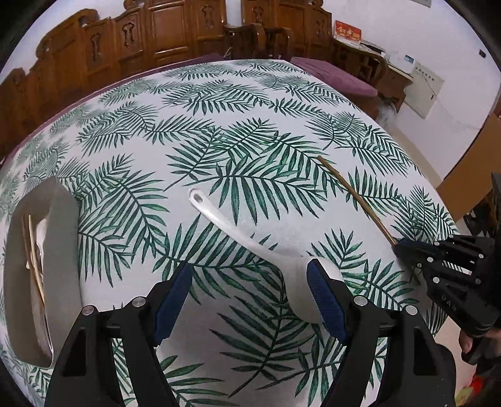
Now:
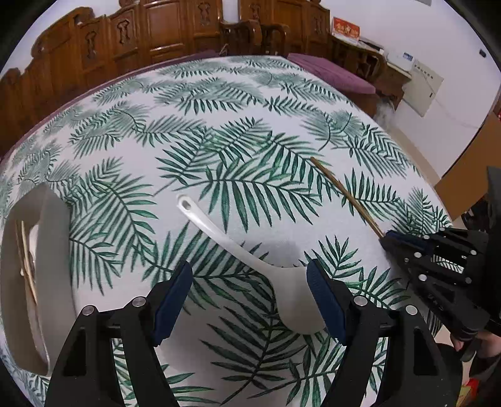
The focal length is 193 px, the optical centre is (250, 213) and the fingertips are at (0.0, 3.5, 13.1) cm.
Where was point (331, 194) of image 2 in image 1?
[336, 190]
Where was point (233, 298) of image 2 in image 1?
[243, 287]
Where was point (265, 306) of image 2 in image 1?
[275, 295]
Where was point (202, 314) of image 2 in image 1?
[212, 304]
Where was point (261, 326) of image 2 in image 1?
[270, 315]
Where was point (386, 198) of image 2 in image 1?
[389, 195]
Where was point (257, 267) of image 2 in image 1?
[267, 257]
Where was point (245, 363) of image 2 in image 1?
[255, 353]
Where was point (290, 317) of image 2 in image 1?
[299, 306]
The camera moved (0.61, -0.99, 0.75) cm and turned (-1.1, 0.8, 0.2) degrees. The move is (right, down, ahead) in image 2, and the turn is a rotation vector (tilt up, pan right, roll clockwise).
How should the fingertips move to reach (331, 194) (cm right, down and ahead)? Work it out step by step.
Same point in image 1: (336, 190)
Lens distortion: small
With the camera's turn undone = (336, 190) rotated by (1.1, -0.8, -0.2) degrees = (333, 186)
Disparity in y = 186 − 194 = -8 px, too small to triangulate
Depth by eye ≈ 20.3 cm
Right of the camera ≈ 9.2 cm
Down from the camera ≈ -2.0 cm
From the fingertips = (right, down, depth) − fingertips = (9.2, -2.0, 20.3) − (0.0, 3.5, 13.1) = (9.2, -5.5, 7.2) cm
If I closed now, would that point be between the fingertips? no
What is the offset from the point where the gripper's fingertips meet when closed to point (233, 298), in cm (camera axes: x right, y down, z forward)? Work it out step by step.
Same point in image 1: (243, 287)
Lens distortion: too large to triangulate
Depth by eye ≈ 14.3 cm
Right of the camera ≈ -1.3 cm
Down from the camera ≈ 6.8 cm
From the fingertips = (right, down, depth) − fingertips = (-1.3, 6.8, 14.3) − (0.0, 3.5, 13.1) = (-1.3, 3.3, 1.2) cm
If I closed now, would that point be between the fingertips? no
